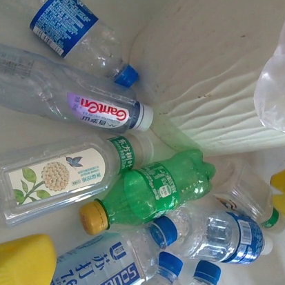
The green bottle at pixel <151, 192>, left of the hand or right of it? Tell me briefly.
Looks like left.
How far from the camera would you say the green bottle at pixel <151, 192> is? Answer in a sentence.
The green bottle at pixel <151, 192> sits about 27.1 centimetres away.
